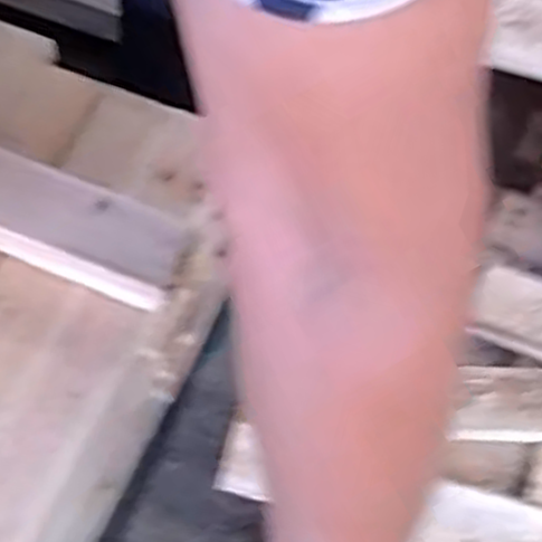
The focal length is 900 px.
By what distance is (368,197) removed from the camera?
221mm

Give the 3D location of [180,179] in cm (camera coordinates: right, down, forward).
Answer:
(-4.9, -4.9, 49.7)

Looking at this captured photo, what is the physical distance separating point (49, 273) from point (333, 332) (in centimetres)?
24.7

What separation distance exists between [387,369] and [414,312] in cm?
2.0

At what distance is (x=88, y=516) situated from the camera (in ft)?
1.942

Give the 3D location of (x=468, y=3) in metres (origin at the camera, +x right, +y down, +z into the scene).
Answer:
(0.045, -0.061, 0.208)

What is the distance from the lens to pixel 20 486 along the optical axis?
0.416 metres

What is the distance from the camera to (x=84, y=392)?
437 millimetres

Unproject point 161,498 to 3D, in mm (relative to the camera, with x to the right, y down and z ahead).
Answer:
(-92, 192, 748)

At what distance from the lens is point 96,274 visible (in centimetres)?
44.3

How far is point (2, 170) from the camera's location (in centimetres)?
46.0

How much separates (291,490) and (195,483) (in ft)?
1.492

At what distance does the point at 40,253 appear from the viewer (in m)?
0.446

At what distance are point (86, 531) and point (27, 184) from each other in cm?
25.4

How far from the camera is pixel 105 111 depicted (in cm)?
52.4

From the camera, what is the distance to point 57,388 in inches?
17.22

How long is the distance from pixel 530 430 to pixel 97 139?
0.300 m
